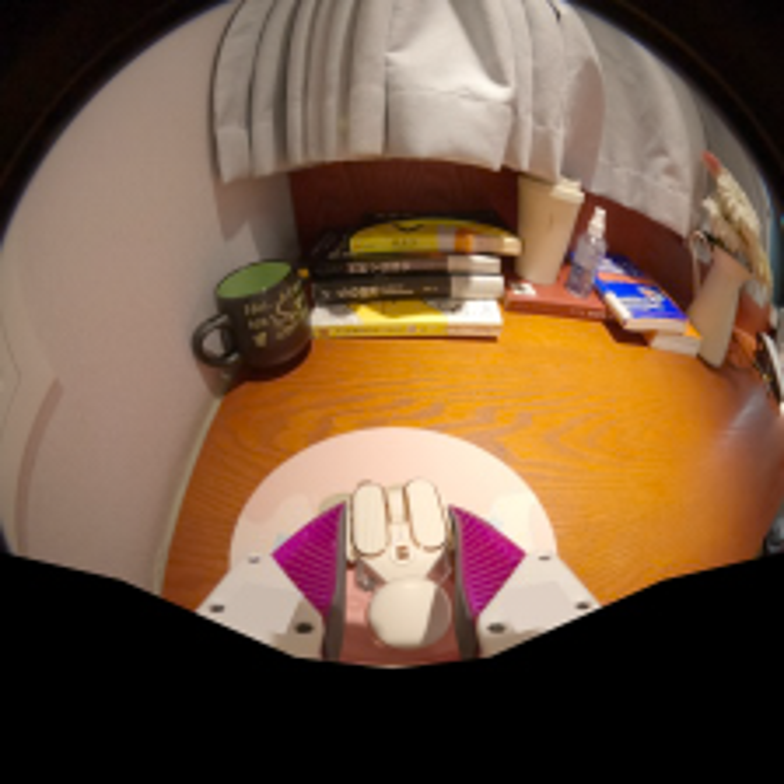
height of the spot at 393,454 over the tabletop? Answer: 0.0 cm.
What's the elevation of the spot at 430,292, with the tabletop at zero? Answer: 4.0 cm.
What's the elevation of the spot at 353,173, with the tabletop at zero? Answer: 16.0 cm.
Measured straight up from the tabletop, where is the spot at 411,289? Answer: 4.3 cm.
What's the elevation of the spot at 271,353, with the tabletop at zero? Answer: 3.7 cm.
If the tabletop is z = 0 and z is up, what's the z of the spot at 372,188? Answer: 13.1 cm.
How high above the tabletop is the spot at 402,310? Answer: 2.5 cm.
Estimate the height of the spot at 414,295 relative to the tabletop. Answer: 3.5 cm.
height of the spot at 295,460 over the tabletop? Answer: 0.0 cm.
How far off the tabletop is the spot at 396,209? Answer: 9.3 cm.
